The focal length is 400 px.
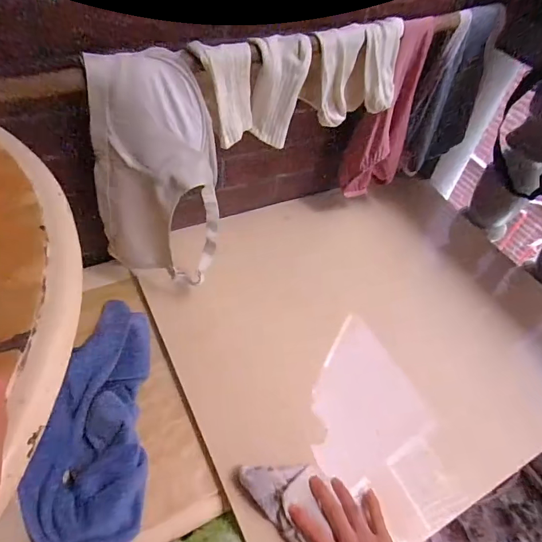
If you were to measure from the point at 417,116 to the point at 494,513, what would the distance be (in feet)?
2.789

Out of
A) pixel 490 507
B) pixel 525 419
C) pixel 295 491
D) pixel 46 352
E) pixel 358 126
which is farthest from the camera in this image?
pixel 525 419

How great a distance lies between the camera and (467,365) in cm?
108.2

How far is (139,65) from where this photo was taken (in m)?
0.453

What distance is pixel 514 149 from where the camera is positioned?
0.868 m

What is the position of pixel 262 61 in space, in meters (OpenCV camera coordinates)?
(-0.011, -0.273, 0.521)

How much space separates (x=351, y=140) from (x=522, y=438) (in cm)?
83.8

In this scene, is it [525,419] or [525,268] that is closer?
[525,268]

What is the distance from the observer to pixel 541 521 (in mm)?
865

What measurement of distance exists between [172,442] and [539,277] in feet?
2.647

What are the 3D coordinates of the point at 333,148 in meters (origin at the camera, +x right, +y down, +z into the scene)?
(0.118, -0.231, 0.759)

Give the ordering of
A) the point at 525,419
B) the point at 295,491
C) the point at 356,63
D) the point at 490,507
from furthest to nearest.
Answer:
1. the point at 525,419
2. the point at 490,507
3. the point at 356,63
4. the point at 295,491

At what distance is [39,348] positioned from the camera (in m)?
0.261

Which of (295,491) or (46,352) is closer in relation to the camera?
(46,352)

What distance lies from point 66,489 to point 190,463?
0.143 metres

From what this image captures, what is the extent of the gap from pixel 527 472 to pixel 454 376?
0.277 m

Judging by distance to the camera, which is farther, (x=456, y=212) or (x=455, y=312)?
(x=455, y=312)

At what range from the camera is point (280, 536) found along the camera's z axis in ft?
1.497

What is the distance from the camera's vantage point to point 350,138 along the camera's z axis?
0.728 m

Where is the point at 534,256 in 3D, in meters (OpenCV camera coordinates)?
(0.534, -0.028, 0.813)

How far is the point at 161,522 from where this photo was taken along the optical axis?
0.487 meters

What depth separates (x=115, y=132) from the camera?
47.8 cm

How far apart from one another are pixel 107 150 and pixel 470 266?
2.795ft
